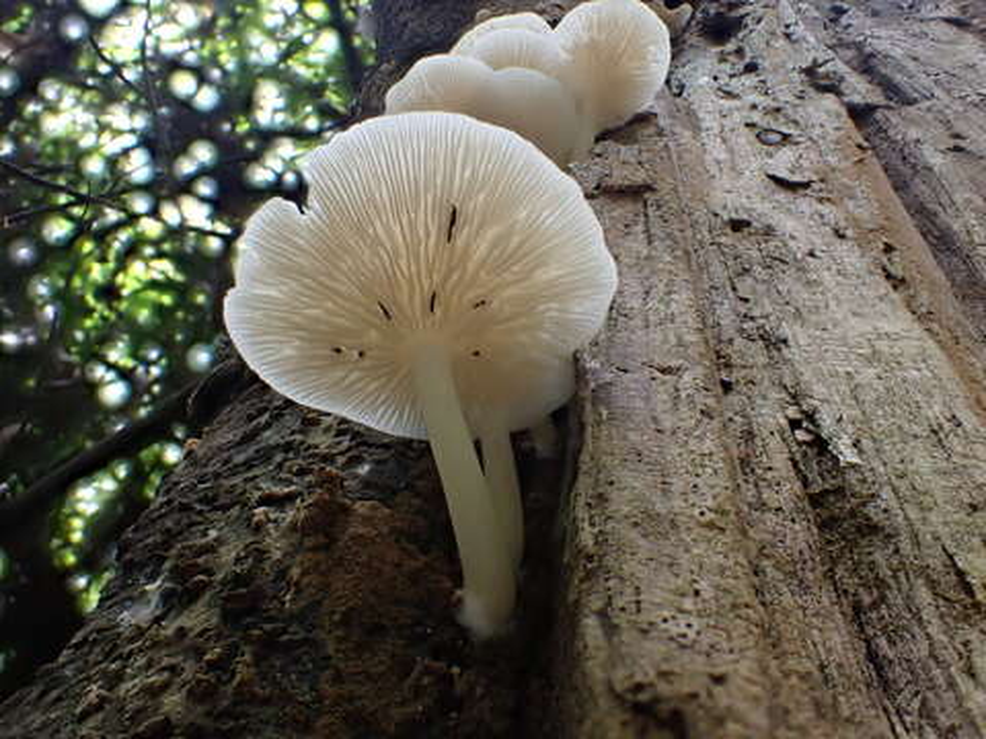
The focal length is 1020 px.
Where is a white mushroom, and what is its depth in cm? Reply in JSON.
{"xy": [428, 306], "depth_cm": 14.4}
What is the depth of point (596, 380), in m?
0.142
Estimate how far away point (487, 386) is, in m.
0.155
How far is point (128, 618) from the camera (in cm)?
14.1
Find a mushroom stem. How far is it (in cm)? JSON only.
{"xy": [465, 495], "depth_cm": 13.5}
